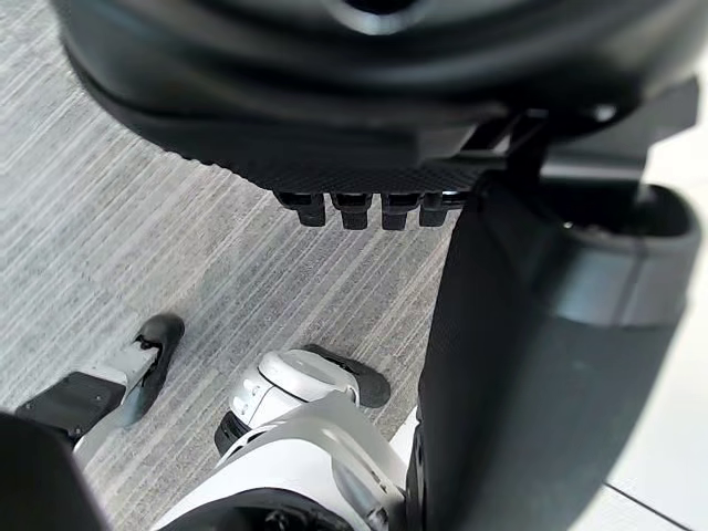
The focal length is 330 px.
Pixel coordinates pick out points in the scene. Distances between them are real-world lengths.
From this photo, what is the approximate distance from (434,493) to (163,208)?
2.170ft

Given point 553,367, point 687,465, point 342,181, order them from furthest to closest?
point 687,465 > point 342,181 > point 553,367

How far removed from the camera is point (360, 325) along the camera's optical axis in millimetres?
641

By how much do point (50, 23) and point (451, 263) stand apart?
0.890 meters

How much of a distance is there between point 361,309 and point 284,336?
0.501 ft

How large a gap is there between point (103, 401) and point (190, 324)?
207 mm

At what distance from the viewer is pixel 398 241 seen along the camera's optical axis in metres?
0.660

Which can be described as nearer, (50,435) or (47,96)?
(50,435)

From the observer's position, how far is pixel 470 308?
6.1cm

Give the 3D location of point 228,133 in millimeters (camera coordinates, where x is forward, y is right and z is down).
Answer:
(60, -26, -27)

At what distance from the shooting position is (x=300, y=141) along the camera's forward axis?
61mm

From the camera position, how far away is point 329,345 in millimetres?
629

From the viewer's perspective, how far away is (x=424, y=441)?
0.078 meters

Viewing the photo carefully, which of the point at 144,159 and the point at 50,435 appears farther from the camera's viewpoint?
the point at 144,159

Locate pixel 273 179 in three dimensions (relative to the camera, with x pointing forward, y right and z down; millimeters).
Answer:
(81, -24, -25)

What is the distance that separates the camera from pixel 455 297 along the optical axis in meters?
0.067

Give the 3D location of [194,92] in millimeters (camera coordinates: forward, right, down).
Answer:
(52, -28, -30)

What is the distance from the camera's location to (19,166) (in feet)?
1.787

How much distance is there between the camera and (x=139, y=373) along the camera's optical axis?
0.487 meters

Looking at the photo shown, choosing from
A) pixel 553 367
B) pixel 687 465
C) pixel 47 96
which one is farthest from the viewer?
pixel 47 96

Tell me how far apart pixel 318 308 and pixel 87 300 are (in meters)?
0.392

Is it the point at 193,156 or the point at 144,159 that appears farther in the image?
the point at 144,159

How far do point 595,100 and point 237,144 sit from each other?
6.0 cm
